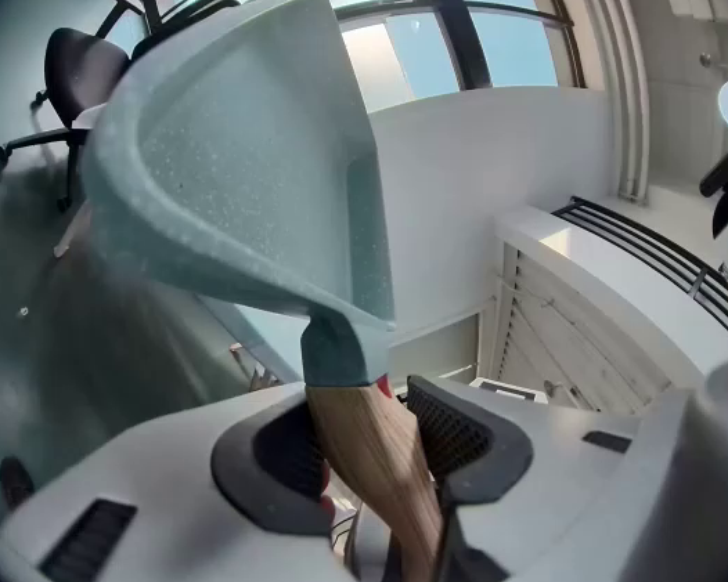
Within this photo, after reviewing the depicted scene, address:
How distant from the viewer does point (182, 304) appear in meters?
0.982

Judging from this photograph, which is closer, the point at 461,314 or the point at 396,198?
the point at 396,198

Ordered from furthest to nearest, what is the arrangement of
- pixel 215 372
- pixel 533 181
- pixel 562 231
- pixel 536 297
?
pixel 536 297
pixel 533 181
pixel 562 231
pixel 215 372

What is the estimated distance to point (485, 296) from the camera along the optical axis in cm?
234.1

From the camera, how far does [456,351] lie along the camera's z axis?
3.251 meters

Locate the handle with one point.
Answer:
(370, 473)

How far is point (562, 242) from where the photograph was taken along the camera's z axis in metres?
1.169

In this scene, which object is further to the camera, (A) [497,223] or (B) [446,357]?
(B) [446,357]

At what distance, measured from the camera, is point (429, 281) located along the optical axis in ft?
6.844

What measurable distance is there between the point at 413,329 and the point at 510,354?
1835mm

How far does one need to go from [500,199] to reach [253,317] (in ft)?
7.090

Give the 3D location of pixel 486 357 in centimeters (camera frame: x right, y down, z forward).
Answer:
(211.3, 117.9, 323.7)

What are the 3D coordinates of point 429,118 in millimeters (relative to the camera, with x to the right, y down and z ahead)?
(488, -1302, 1240)

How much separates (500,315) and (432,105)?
2.507 metres

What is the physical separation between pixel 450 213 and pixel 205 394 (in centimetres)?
220.3

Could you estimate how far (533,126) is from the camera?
1.252 m

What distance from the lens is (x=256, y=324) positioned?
542 mm

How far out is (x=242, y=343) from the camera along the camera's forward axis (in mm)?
550
